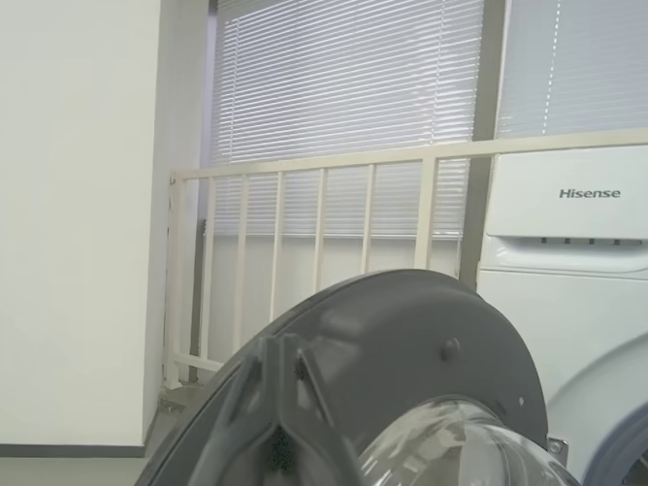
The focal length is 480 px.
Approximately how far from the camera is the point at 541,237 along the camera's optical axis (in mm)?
512

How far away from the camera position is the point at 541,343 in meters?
0.50

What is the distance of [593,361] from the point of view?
479 millimetres

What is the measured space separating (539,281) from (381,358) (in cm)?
31.8

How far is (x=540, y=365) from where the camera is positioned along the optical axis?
0.50 m

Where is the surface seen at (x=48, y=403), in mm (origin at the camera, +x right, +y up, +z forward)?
(-774, -450, 1226)

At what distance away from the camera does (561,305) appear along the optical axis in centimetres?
49.2

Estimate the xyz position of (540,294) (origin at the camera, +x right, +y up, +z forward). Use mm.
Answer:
(221, -54, 502)

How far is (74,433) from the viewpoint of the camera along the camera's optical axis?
126.2 centimetres

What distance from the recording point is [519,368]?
1.271 ft

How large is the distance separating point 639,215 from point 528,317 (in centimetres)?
14.0

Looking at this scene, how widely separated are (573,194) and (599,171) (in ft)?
0.10

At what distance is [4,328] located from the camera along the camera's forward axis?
3.830 feet

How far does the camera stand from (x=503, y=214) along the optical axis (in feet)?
1.76

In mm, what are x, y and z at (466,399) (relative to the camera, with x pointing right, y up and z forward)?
(91, -101, 307)
